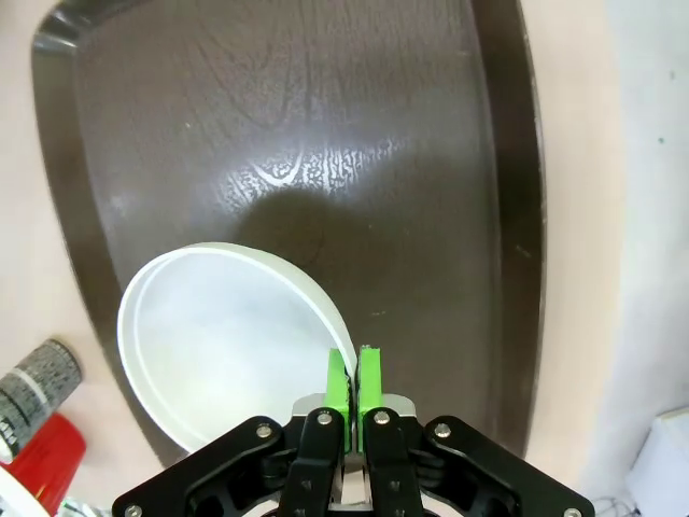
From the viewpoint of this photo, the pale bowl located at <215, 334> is 176 mm away.
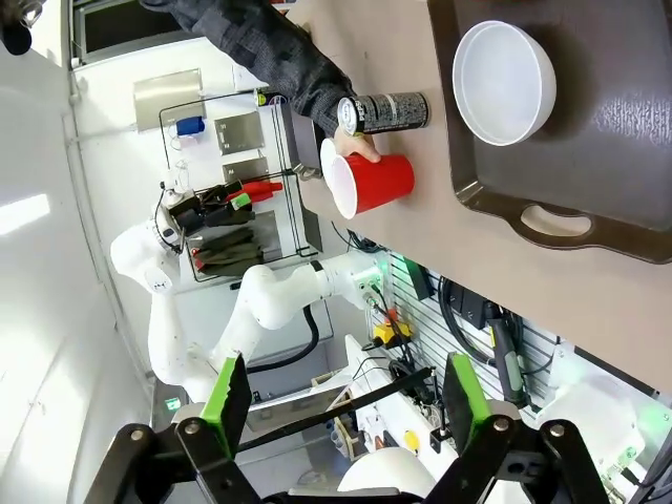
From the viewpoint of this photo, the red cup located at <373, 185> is 534 mm away.
